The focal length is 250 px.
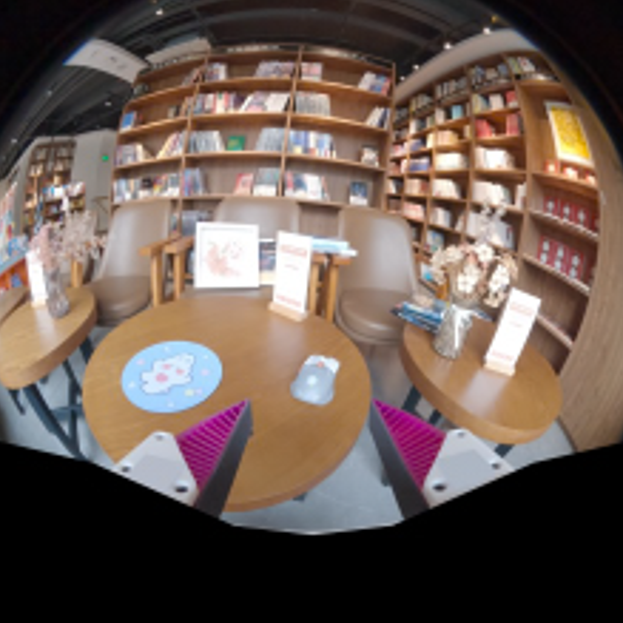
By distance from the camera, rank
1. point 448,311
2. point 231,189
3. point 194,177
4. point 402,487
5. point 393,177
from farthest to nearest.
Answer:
point 393,177 → point 231,189 → point 194,177 → point 448,311 → point 402,487

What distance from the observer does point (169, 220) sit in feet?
3.615

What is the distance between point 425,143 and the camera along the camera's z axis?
2697 millimetres

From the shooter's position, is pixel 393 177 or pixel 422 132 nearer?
pixel 422 132

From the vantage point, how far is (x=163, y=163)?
1.736 m

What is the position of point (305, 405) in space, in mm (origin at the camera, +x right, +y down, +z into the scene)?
(-9, 152, 386)

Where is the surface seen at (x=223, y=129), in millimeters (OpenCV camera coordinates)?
(-815, -1671, 1716)

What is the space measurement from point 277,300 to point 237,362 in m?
0.259

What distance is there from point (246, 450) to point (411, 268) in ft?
4.154

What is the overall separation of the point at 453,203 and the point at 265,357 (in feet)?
9.764

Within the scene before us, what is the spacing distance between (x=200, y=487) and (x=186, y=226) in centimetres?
229.4

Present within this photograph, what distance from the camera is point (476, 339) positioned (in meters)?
0.657

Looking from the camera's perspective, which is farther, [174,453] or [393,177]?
[393,177]

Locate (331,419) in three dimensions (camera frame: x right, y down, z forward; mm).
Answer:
(31, 169, 364)

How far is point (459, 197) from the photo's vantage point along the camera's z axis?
2243 mm

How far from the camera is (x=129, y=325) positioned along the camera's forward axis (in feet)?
1.639

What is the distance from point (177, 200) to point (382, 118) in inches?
79.10

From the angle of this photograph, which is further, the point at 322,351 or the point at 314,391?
the point at 322,351

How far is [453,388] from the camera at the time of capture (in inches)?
17.57

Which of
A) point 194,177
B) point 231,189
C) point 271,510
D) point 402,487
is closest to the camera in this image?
point 402,487

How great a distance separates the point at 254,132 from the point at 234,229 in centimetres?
148.7

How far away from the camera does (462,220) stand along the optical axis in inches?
84.06

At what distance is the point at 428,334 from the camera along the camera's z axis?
2.166ft
